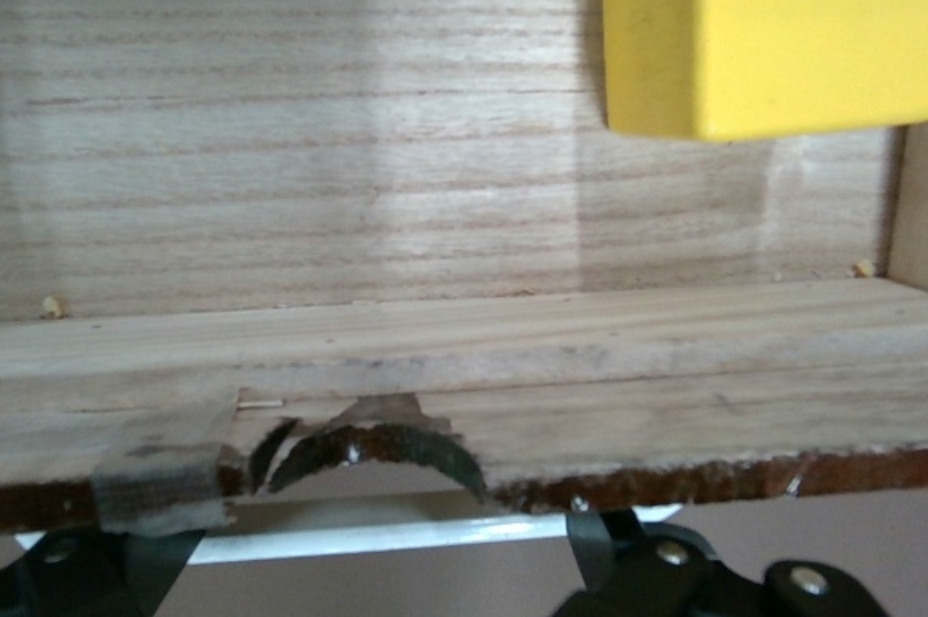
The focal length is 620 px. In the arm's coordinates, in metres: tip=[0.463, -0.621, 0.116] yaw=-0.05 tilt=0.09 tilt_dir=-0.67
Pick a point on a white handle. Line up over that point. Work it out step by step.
White handle: at (386, 531)
Spot straight below the gripper: (384, 483)
Error right in the image ~ 0.000 m
Error up in the image ~ -0.009 m
Image right, in the arm's axes = (cos(yaw), sin(yaw)) = (cos(-0.05), sin(-0.05)) = (0.999, -0.050)
Image up, in the arm's axes = (-sin(yaw), cos(yaw)) = (0.050, 0.999)
Move = error right * image right + error up * image up = 0.000 * (0.999, -0.050) + (-0.009) * (0.050, 0.999) = (0.000, -0.009) m
Target = tip + move = (0.463, -0.621) + (0.000, -0.009) = (0.463, -0.630) m
Distance to move = sqrt(0.000**2 + (-0.009)**2) = 0.009 m
Lined up before the move (within 0.02 m)? 0.009 < 0.02, so yes
